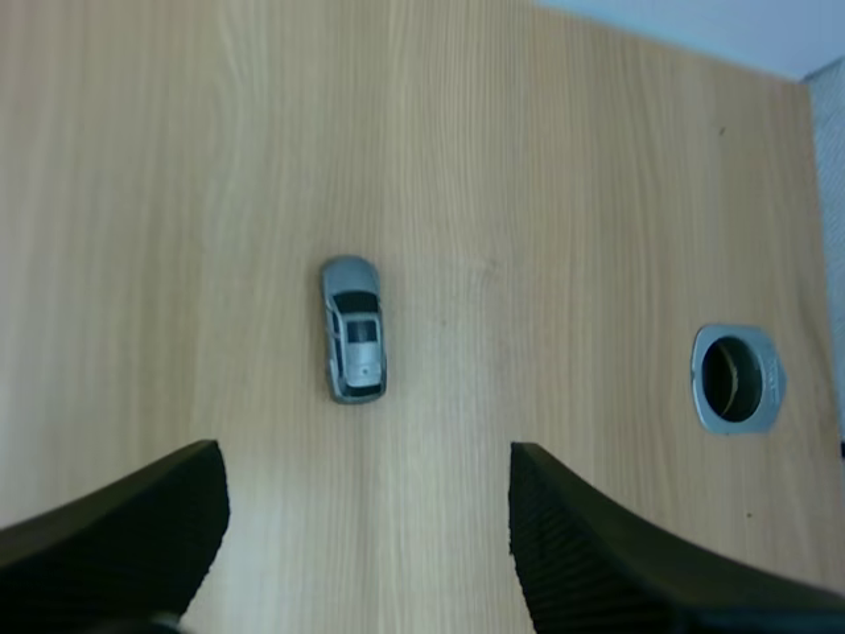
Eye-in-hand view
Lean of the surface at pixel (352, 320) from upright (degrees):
81°
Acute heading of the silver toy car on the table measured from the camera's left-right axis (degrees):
86°
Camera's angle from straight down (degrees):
21°
